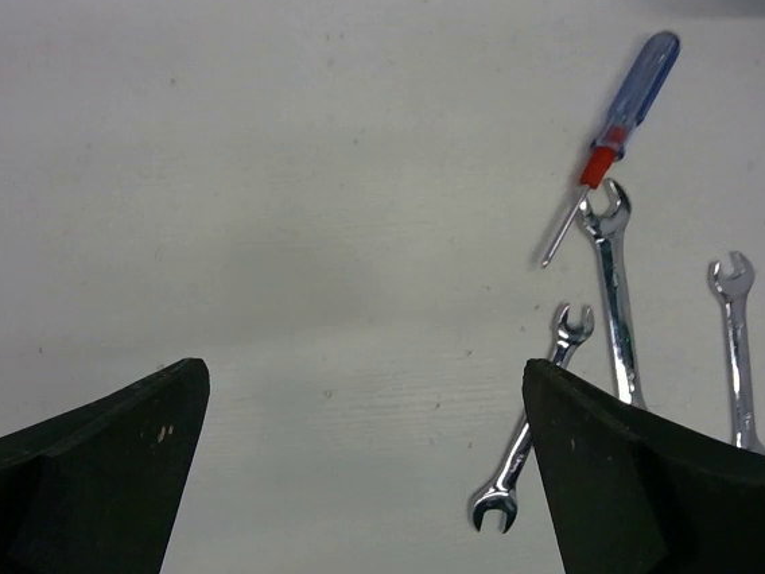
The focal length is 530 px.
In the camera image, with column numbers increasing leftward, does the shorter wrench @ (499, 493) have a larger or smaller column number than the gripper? smaller
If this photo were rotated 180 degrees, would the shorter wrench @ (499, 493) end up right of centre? no
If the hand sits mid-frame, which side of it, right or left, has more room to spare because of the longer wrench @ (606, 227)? left
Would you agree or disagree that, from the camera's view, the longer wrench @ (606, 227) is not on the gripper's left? agree
